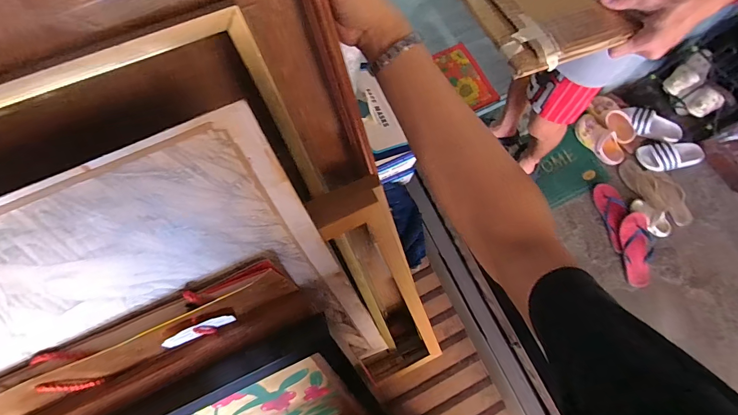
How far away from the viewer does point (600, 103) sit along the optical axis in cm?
151.3

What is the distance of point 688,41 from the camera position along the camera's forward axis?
1.363 meters

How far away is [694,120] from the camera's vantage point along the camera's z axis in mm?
1448

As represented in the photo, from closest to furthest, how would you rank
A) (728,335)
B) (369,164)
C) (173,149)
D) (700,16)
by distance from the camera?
(173,149) → (369,164) → (700,16) → (728,335)

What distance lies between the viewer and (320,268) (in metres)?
0.384

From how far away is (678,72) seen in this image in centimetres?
140.3

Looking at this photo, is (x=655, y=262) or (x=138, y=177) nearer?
(x=138, y=177)

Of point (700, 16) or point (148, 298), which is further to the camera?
point (700, 16)

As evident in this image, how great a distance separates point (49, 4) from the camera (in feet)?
0.827

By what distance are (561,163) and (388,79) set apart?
4.623 feet

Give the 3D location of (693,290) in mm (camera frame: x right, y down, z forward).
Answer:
(1261, 323, 1411)

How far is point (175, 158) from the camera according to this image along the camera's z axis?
0.863 feet

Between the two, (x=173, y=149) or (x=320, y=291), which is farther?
(x=320, y=291)

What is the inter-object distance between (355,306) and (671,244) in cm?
151.9

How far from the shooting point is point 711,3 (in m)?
0.420

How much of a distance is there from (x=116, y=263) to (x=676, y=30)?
0.660 metres

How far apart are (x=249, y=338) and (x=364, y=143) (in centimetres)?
23.2

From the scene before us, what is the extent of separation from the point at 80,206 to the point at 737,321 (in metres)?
1.994

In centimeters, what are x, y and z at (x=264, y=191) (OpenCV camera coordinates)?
(-8.1, -1.3, 29.7)

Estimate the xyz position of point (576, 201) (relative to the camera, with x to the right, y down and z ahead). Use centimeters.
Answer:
(83.7, -2.5, 147.1)

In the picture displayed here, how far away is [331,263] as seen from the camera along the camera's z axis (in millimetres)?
384

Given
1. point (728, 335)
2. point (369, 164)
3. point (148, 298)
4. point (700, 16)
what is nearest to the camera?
point (148, 298)

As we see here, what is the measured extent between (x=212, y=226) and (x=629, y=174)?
1701mm
